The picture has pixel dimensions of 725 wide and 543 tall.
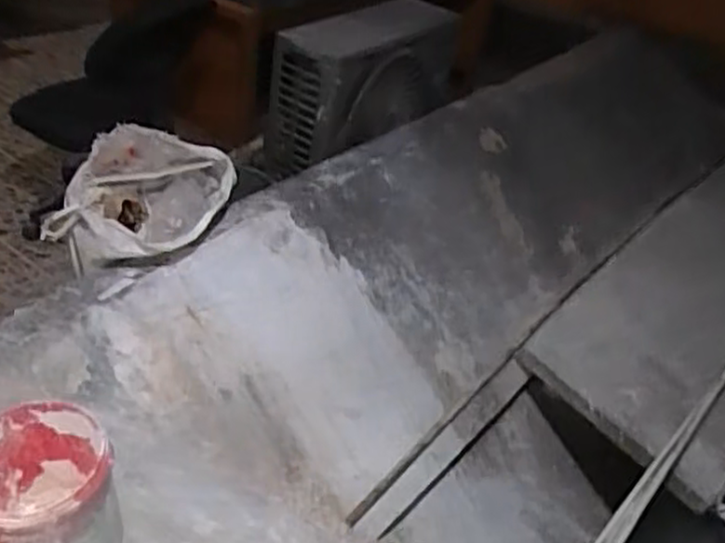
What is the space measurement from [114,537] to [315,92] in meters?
1.317

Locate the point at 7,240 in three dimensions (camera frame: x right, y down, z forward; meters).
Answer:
(-1.099, -0.097, 2.249)

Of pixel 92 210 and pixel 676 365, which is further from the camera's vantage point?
pixel 676 365

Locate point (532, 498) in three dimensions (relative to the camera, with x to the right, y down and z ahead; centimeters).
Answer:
(47.5, 63.7, 211.6)

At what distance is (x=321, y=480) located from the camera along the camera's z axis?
1.581 metres

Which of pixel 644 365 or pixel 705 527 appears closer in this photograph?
pixel 644 365

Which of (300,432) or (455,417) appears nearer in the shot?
(300,432)

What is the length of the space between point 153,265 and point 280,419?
1.371 ft

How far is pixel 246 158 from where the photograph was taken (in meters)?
2.456

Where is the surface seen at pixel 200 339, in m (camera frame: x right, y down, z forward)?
(-0.326, 0.138, 1.485)

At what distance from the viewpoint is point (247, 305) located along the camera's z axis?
1575 mm

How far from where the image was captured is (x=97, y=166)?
59.96 inches

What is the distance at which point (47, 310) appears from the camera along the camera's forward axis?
4.315ft

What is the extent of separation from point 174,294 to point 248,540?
0.504 m

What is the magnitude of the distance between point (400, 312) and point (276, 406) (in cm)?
45.4

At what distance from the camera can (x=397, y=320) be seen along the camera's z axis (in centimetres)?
187.2

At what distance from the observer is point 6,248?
2229 mm

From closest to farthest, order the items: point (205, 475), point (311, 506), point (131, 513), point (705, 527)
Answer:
1. point (131, 513)
2. point (205, 475)
3. point (311, 506)
4. point (705, 527)

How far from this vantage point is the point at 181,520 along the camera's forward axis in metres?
1.143

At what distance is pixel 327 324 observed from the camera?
5.605 feet

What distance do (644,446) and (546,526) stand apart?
0.386m

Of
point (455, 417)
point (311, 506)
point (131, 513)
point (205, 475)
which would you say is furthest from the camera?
point (455, 417)

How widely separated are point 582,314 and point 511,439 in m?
0.425
